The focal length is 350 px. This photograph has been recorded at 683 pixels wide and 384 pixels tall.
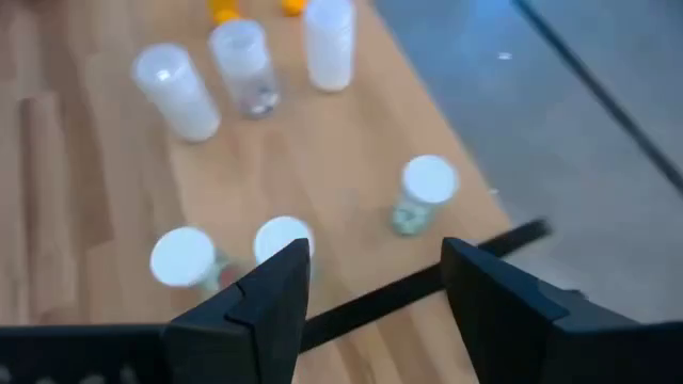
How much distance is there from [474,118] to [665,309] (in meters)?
0.967

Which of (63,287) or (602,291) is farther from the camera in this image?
(602,291)

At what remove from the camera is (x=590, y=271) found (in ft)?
4.052

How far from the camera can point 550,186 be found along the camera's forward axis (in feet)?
4.504

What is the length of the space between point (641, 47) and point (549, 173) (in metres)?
0.969

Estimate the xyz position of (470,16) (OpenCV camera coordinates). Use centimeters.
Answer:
(62.2, -90.4, 175.6)

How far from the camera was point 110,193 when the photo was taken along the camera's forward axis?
38.7 centimetres

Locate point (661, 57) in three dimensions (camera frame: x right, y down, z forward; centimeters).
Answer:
(153.9, -66.8, 168.4)

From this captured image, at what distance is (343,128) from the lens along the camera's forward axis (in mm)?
256

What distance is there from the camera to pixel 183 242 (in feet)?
0.504

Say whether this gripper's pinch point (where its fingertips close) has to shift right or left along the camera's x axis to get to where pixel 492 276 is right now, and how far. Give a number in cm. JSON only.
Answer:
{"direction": "right", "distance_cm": 2.2}

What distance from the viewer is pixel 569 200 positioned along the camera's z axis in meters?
1.350

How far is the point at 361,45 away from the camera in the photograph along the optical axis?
291mm

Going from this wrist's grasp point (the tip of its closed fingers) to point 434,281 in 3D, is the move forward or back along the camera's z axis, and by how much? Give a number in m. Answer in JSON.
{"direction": "forward", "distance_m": 0.072}

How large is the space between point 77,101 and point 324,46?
0.392 meters

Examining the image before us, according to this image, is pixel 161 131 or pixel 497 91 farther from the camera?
pixel 497 91

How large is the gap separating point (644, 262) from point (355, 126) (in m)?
1.508

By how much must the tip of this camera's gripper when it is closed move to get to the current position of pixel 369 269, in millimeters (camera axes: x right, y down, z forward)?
(3, 29, 105)

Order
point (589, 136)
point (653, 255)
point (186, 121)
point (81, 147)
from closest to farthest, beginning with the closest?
point (186, 121)
point (81, 147)
point (653, 255)
point (589, 136)

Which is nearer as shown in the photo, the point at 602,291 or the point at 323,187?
the point at 323,187

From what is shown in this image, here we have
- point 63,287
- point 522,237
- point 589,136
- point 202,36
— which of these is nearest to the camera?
point 522,237

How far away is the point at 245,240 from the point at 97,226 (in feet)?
0.844

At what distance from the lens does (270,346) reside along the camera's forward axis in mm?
67

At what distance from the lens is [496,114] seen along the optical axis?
1.506 metres

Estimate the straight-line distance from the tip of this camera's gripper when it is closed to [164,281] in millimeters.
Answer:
100

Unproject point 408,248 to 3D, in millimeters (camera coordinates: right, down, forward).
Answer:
(38, 35, 220)

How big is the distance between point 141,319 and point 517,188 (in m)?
1.353
